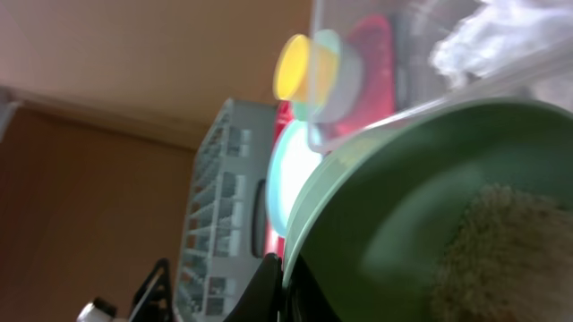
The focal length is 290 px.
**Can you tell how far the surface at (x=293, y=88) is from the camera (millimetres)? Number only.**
326

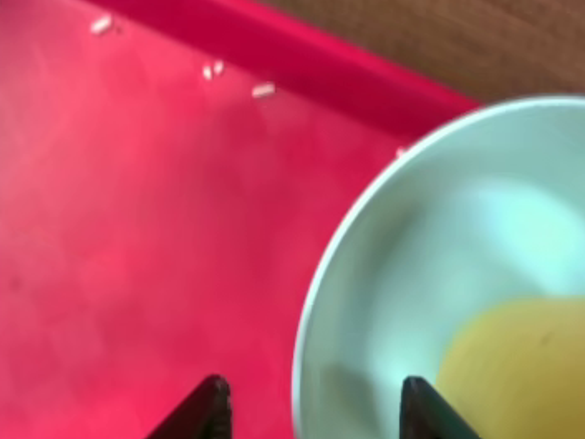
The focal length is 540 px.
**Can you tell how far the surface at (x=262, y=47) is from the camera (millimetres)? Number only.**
145

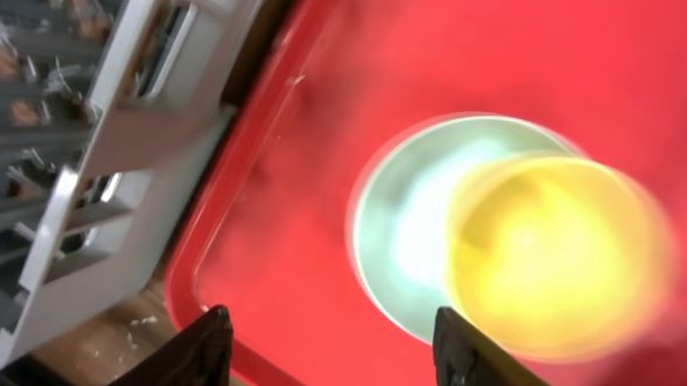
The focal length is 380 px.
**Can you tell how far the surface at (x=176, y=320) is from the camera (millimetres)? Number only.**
261

